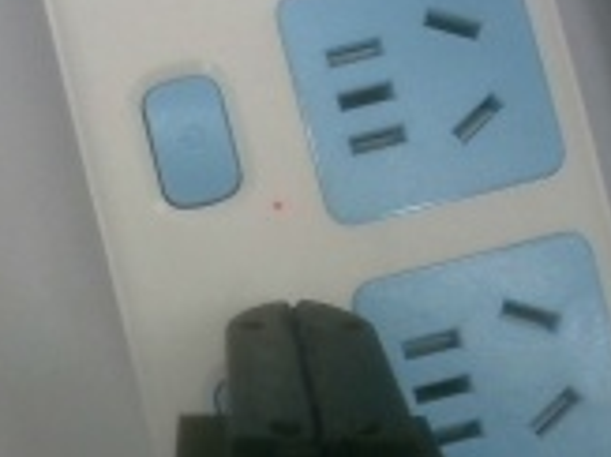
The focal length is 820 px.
depth of the spot at pixel (x=387, y=339) (centimeters):
11
the spot at pixel (x=193, y=237) camera depth (centimeters):
11
the spot at pixel (x=234, y=335) vs the spot at pixel (x=395, y=84) nearer:
spot at pixel (x=234, y=335)
the spot at pixel (x=354, y=294) distance from viewpoint (centimeters):
11
depth to the spot at pixel (x=324, y=252) (centimeters):
11
the spot at pixel (x=271, y=222) camera range (centimeters):
11
